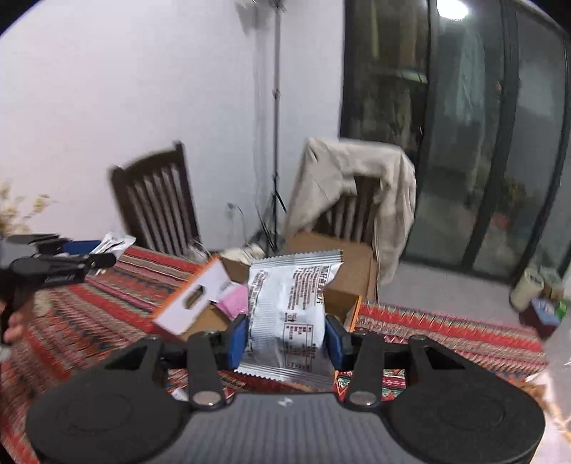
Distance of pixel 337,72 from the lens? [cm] 132.7cm.
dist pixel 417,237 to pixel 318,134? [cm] 106.2cm.
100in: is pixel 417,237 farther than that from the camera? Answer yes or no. No.
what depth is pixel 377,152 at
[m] 0.977m.
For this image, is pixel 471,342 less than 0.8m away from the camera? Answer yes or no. Yes.
